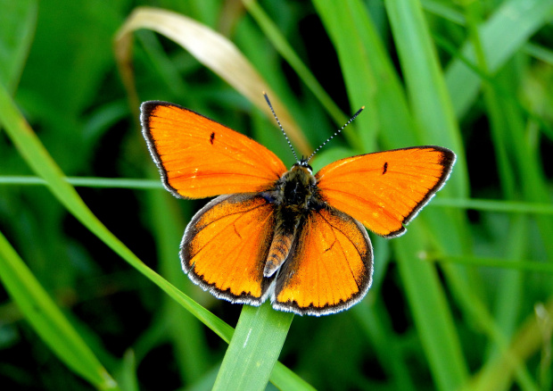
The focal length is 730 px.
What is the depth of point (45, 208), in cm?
11.3
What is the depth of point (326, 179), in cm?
8.4
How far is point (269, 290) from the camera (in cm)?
7.6
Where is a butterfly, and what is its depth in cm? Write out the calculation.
Position in the image: (285, 211)
Edges: (165, 187), (403, 232)
Size in pixels = √((403 − 165)² + (232 − 187)²) = 242 px
True size ≈ 2.7 cm
Depth = focal length × true size / size in pixels = 730 × 2.7 / 242 = 8.1 cm
